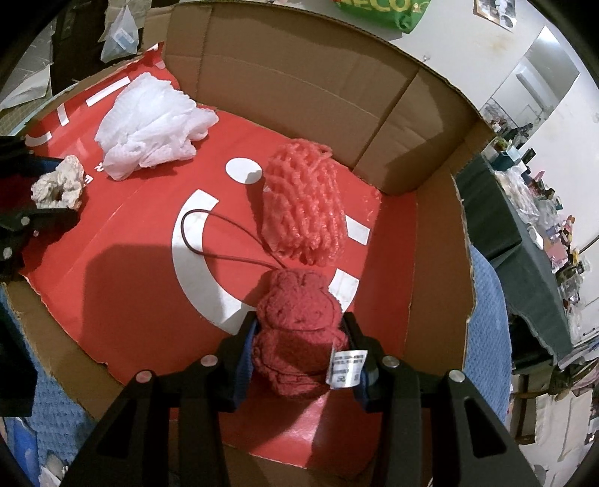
The estimated depth of the red plush toy near <298, 313> from the camera is 98mm.
The span of the red plush toy near <298, 313> from edge to edge is 38mm.
